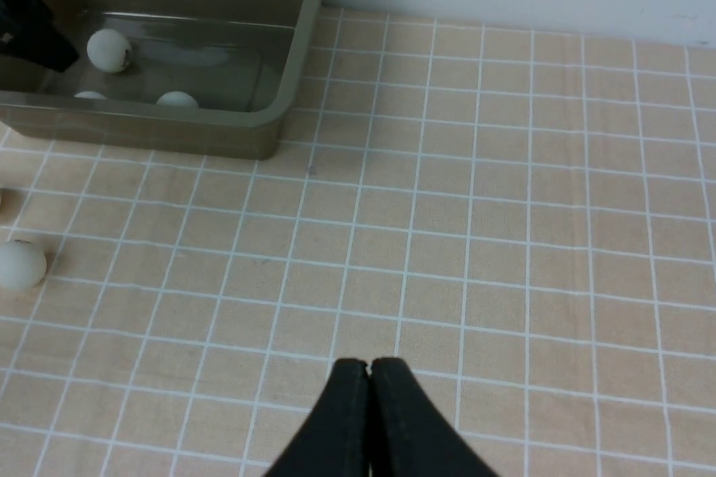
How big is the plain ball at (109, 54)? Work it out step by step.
Actual size ≈ 4.0 cm
Edge pixels: (109, 29), (109, 72)
Size in the image = 72 - 29 = 43 px
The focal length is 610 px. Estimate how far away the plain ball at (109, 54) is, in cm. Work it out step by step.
Distance from the camera = focal length · actual size / size in the image = 610 · 4.0 / 43 = 56.7 cm
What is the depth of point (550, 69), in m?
0.587
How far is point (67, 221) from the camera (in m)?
0.526
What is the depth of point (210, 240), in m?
0.513
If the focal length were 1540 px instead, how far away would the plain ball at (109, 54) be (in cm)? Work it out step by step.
Distance from the camera = focal length · actual size / size in the image = 1540 · 4.0 / 43 = 143.3 cm
